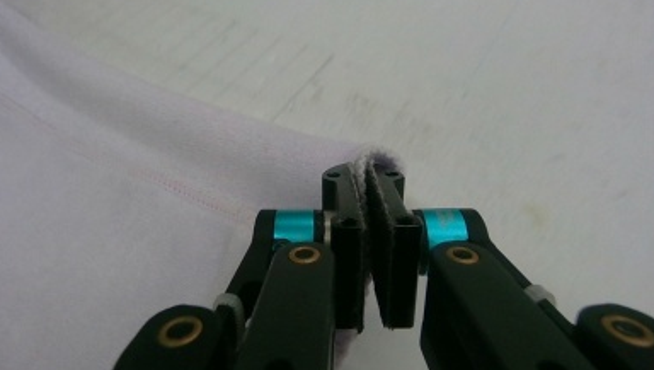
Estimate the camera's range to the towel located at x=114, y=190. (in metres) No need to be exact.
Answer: roughly 0.17 metres
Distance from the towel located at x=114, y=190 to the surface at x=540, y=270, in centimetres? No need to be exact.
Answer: roughly 18 centimetres
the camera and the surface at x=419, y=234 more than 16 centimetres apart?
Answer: no
